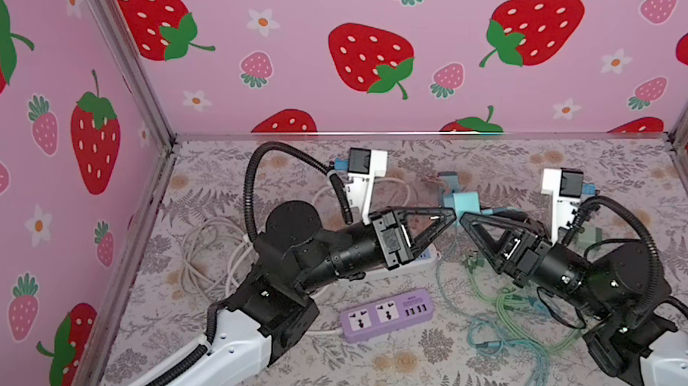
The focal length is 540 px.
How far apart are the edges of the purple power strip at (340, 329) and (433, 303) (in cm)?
16.6
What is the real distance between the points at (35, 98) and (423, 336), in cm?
73.0
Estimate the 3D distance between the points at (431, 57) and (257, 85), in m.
0.38
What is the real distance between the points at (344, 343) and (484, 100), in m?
0.60
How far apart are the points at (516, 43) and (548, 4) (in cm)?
9.8
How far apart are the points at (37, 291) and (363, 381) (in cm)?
52.7
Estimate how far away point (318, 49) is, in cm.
110.8
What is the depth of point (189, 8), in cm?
103.3
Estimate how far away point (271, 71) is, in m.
1.15
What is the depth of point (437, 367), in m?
0.90
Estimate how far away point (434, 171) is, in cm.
117.0
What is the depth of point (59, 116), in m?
0.89
